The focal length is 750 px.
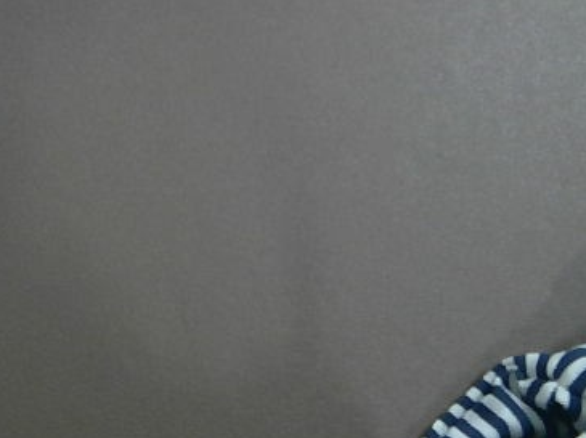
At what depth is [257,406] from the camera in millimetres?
182

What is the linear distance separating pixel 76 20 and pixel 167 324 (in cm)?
8.4

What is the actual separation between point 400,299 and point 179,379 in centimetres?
6.0

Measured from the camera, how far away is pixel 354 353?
0.188m

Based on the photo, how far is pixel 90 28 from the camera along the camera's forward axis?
0.195 meters

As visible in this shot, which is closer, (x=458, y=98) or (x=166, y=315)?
(x=166, y=315)

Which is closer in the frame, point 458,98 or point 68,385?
point 68,385

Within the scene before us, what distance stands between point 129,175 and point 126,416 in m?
0.059

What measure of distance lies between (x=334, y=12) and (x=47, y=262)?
0.336ft

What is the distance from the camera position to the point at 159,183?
0.190 metres

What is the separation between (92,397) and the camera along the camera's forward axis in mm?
175

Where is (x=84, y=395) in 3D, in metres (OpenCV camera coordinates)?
(-0.050, 0.042, 0.175)

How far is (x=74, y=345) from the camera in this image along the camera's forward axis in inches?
6.98

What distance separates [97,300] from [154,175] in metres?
0.035

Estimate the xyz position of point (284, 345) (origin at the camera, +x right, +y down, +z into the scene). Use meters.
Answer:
(-0.002, 0.032, 0.186)

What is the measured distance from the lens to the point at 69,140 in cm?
18.8

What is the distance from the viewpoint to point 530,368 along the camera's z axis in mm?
187

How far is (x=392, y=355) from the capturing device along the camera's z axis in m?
0.190

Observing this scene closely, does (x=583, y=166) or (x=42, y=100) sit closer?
(x=42, y=100)

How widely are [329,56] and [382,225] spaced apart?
0.159 feet

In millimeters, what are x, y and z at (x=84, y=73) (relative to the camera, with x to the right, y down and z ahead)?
(-54, -38, 192)
